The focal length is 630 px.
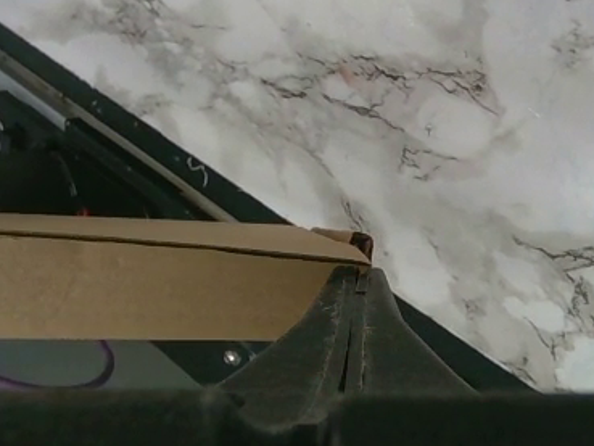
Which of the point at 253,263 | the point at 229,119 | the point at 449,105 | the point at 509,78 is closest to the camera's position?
the point at 253,263

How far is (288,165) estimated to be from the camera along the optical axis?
1.081ft

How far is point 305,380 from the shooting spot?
0.085m

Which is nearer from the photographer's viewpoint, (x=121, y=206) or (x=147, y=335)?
(x=147, y=335)

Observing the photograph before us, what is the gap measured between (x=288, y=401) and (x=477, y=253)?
0.206 m

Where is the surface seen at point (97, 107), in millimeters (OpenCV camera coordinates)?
(-132, -78, 442)

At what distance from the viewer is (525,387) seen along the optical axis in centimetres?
27.4

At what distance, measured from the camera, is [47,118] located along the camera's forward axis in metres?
0.485

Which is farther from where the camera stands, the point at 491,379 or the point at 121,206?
the point at 121,206

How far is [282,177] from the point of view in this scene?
33.7 cm

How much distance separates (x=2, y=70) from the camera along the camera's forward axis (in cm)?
51.0

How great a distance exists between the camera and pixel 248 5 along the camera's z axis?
0.314 m

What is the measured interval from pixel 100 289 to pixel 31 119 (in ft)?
1.247

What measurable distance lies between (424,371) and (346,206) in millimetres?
227

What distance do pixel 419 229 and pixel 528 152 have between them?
67 mm

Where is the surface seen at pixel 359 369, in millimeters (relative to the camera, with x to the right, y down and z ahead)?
(9, 20, 87)

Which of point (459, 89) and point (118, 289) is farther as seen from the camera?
point (459, 89)

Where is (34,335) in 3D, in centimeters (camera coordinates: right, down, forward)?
(-5.9, 2.6, 15.4)

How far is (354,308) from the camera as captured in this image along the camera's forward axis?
116 mm

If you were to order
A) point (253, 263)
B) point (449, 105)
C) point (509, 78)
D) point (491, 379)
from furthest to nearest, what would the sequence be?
point (491, 379) → point (449, 105) → point (509, 78) → point (253, 263)

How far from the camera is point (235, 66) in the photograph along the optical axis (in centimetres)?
33.4

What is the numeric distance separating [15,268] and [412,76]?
0.173m
